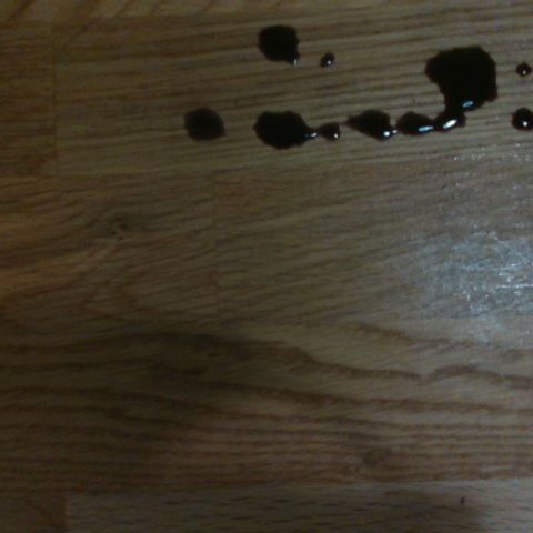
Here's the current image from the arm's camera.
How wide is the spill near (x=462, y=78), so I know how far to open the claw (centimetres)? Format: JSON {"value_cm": 1.9}
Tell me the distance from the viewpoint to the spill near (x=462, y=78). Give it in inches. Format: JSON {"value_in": 8.2}
